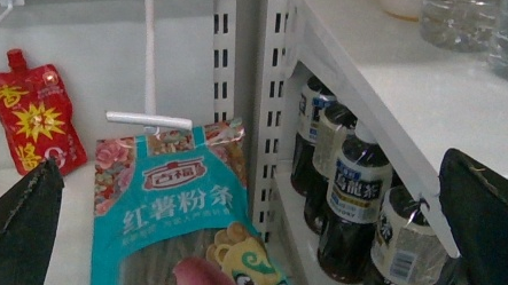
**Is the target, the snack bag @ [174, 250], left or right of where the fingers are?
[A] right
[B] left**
[B] left

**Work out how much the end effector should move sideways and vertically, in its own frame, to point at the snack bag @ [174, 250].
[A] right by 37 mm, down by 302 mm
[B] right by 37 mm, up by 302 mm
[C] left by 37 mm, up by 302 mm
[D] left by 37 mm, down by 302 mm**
[D] left by 37 mm, down by 302 mm

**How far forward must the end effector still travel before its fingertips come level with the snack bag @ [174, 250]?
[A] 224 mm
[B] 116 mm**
[A] 224 mm

